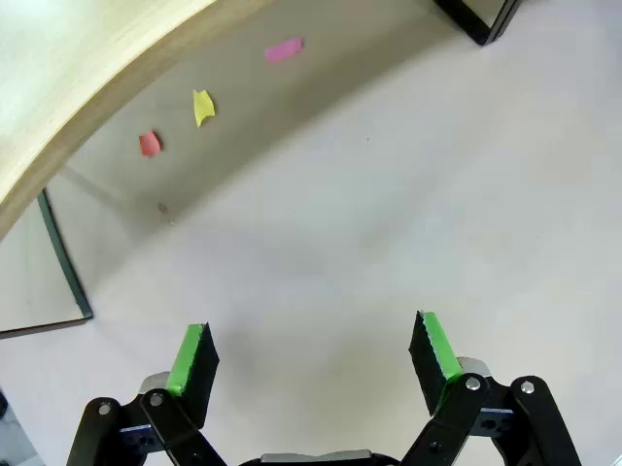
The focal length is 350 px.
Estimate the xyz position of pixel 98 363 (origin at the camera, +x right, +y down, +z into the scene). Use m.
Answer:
(-0.180, 0.106, 0.247)

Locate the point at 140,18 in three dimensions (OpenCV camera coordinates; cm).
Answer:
(-5.3, -6.8, 8.5)

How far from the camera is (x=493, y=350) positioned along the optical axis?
8.56 inches

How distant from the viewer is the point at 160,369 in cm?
24.0

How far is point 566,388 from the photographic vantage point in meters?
0.207

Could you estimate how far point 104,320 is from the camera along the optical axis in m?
0.248

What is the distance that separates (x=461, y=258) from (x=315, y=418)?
150 mm

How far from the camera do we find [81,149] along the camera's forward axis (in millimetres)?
264

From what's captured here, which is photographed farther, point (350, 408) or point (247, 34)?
point (247, 34)

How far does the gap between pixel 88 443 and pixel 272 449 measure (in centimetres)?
19.5

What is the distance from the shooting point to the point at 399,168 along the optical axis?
0.233m

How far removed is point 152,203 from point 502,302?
0.267 metres

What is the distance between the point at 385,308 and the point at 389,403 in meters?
0.068

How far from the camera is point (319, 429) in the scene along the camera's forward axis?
226 mm

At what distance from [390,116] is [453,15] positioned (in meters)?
0.115

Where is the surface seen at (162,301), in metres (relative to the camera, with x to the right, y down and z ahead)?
(-0.111, 0.047, 0.244)

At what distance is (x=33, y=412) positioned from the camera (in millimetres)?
253

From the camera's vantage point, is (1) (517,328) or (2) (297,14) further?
(2) (297,14)

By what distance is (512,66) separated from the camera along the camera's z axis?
228 mm

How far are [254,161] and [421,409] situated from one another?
211 mm
